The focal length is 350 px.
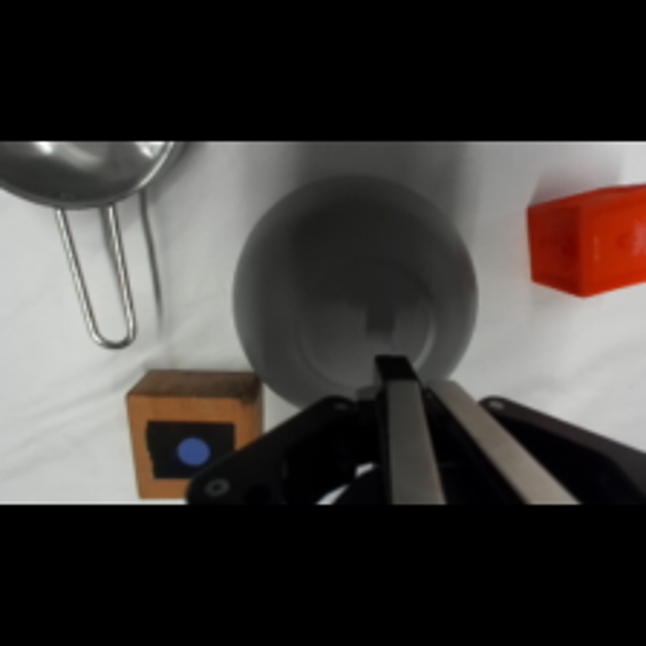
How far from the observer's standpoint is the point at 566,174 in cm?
24.8

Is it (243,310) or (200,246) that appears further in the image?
(200,246)

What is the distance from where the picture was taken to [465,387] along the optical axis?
29.3 cm

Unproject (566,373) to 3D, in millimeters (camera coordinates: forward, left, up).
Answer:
(295, -205, -39)

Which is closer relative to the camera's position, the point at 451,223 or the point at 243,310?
the point at 243,310

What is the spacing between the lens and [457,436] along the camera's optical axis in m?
0.10

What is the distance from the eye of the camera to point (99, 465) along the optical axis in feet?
0.98

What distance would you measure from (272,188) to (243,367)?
0.14m

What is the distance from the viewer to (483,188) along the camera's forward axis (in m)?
0.25

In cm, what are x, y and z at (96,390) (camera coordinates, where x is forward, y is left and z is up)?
(27.8, 18.1, -5.1)

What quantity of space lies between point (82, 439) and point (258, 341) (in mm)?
192

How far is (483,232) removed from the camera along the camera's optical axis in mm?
257

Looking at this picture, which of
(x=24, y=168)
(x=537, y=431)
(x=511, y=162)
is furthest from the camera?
(x=511, y=162)

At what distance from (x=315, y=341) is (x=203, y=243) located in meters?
0.11

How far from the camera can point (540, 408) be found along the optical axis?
303mm

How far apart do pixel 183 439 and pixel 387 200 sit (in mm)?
216

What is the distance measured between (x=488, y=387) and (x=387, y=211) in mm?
180

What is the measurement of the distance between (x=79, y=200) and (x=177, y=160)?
0.07m

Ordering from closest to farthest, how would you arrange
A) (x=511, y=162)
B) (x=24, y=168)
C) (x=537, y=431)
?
(x=537, y=431), (x=24, y=168), (x=511, y=162)

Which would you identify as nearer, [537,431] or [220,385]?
[537,431]

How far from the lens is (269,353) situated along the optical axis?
220 mm

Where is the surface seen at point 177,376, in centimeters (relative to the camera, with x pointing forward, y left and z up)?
(26.9, 11.3, -3.8)

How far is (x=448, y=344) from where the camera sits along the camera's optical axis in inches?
8.66
